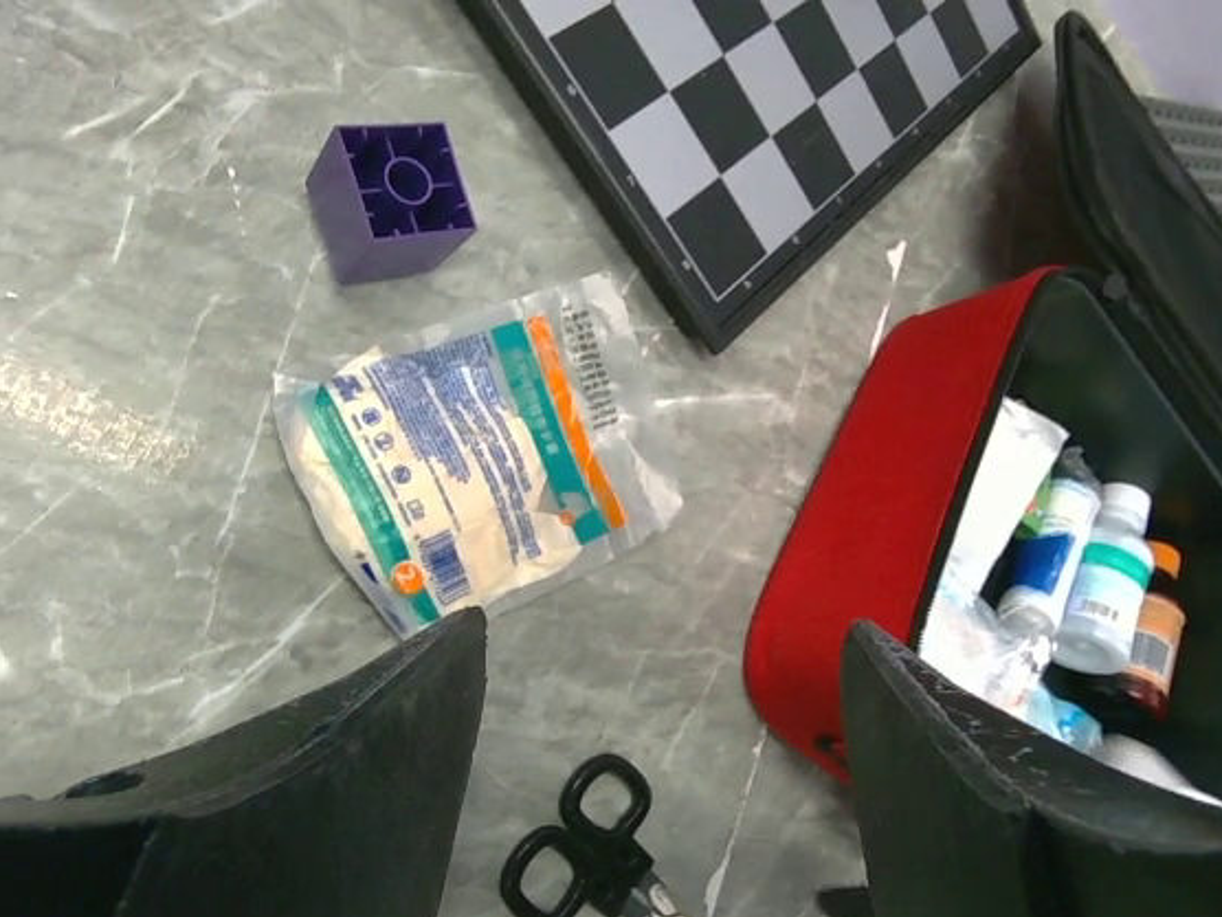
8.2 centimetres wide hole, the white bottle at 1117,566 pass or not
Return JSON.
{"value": true}
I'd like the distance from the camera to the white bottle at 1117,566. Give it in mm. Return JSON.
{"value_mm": 435}
